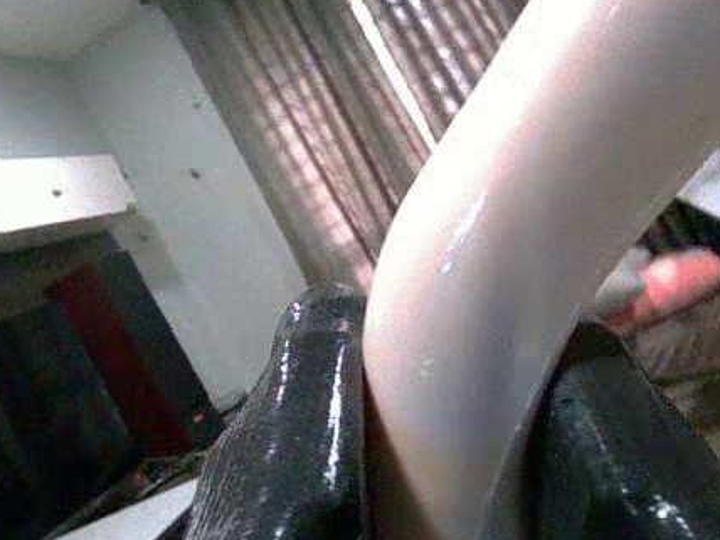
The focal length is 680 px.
Checking: how far is the spot at pixel 547,330 from my camera right now? Answer in centimetres. Answer: 6.6 cm
What's the depth of the spot at pixel 648,132 in this frame? Answer in centimetres. Answer: 6.3 cm
From this vantage point, how far off is the spot at pixel 614,17? Answer in centimetres. Answer: 6.2 cm
In this picture, how far from the camera is the spot at pixel 500,116? Answer in centimetres. Answer: 6.7 cm
Give the depth of the spot at pixel 567,441 relative to the camera. Answer in centimetres. Answer: 6.0 cm
Depth of the spot at pixel 702,7 from the viewer? Answer in centimetres. Answer: 6.0 cm
